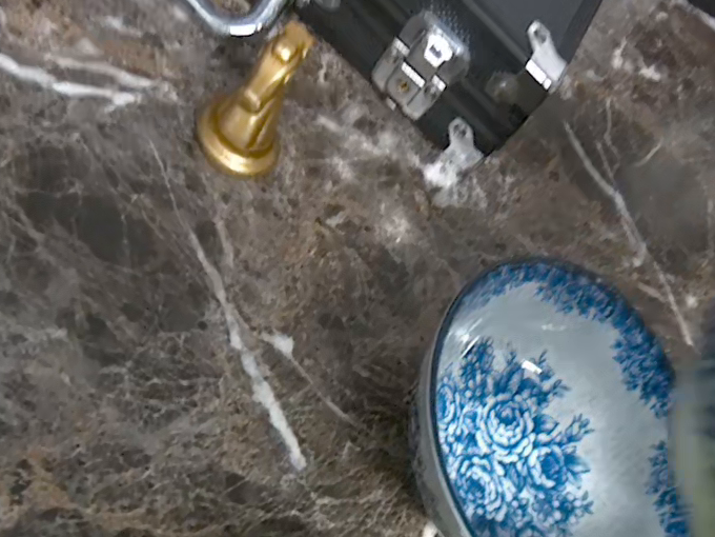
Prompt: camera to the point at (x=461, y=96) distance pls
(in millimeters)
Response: about 296 mm

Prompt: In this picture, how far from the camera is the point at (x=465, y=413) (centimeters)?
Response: about 25.8 cm

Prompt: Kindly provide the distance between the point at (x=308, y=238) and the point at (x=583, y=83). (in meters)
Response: about 0.206 m

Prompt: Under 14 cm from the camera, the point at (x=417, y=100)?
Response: no

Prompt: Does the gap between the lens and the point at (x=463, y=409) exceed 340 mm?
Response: no

